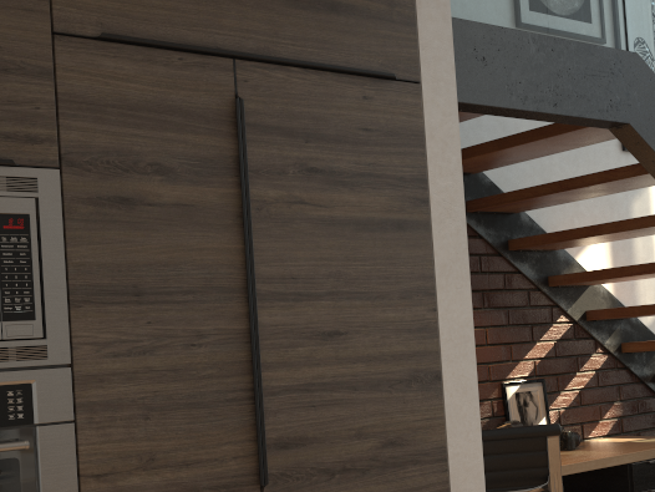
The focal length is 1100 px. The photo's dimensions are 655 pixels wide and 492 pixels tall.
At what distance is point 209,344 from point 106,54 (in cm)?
70

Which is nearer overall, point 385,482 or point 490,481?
point 385,482

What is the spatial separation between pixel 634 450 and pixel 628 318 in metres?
1.01

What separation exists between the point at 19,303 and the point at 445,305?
3.89 feet

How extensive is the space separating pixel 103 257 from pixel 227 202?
1.13ft

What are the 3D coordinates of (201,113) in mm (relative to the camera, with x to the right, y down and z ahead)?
(-297, -313, 2706)

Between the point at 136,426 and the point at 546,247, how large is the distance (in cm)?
296

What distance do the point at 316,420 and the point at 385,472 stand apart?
0.85ft

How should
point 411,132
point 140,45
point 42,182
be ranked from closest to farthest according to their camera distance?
1. point 42,182
2. point 140,45
3. point 411,132

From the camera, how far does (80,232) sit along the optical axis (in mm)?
2498

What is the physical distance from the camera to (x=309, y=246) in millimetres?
2838

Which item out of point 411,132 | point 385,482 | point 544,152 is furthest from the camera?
point 544,152

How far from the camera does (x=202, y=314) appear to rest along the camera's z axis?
2.64 metres

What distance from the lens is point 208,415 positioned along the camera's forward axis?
2617 mm

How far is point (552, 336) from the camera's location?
5.24 m

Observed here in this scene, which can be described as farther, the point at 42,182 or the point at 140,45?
the point at 140,45

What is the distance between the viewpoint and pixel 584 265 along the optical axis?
5.43 metres

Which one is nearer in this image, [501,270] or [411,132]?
[411,132]

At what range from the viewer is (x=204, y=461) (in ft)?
8.52

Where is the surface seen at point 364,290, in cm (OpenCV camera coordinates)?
(10, 12, 292)

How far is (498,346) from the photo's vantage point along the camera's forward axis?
5027 millimetres

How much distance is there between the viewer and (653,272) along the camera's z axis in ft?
15.5

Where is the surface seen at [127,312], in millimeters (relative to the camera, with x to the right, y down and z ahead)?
(-445, 150, 2535)
